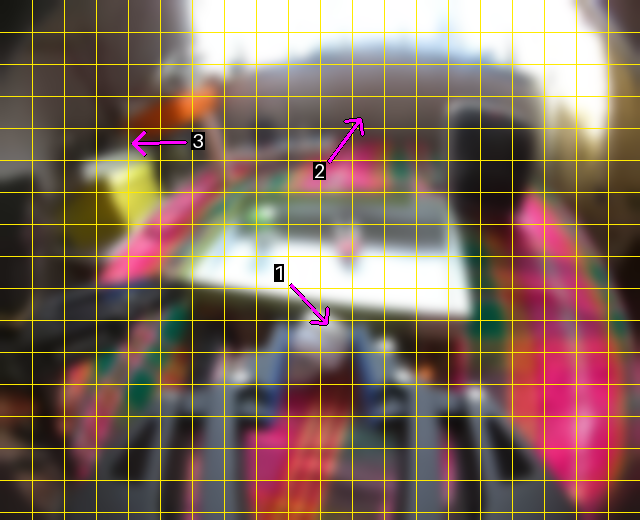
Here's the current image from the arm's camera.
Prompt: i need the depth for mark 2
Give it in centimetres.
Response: about 50.8 cm

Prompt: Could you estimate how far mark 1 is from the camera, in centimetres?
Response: about 10.8 cm

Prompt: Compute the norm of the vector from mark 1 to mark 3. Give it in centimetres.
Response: about 69.0 cm

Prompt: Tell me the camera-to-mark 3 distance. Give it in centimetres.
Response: about 44.7 cm

